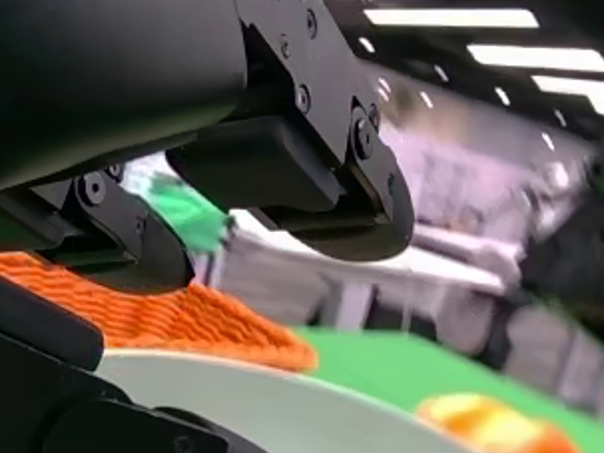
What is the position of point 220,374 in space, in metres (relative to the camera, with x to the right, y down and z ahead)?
(-0.035, 0.063, 0.327)

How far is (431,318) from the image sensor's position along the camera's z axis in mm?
2018

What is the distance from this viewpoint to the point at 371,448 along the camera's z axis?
12.53 inches

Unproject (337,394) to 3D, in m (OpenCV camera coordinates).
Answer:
(0.015, 0.071, 0.326)

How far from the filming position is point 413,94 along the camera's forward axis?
6.131m

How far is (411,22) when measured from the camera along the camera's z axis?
6.075 m

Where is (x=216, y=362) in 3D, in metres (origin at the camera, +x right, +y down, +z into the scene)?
(-0.037, 0.058, 0.329)

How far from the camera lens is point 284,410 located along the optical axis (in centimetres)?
32.7

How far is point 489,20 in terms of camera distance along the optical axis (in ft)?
19.902

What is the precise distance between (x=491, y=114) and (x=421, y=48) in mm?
726

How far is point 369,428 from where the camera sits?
32.0cm

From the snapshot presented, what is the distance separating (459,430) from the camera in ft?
1.219

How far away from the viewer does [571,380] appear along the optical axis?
3462 mm
